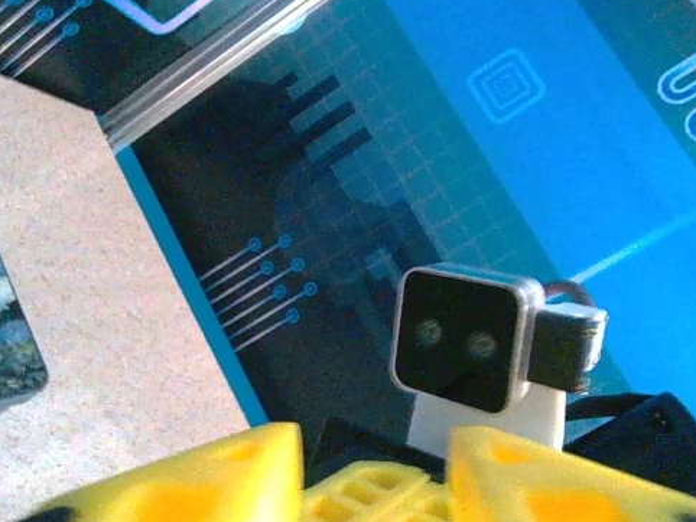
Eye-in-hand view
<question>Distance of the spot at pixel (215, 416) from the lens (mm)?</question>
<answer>638 millimeters</answer>
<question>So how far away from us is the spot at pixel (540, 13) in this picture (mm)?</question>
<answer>675 millimeters</answer>
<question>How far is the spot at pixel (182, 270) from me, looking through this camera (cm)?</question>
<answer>78.7 centimeters</answer>
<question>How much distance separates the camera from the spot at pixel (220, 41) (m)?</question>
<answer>0.765 meters</answer>
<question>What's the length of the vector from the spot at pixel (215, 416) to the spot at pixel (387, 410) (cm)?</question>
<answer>21.2 centimeters</answer>
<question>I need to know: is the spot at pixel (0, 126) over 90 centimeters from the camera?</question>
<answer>No</answer>
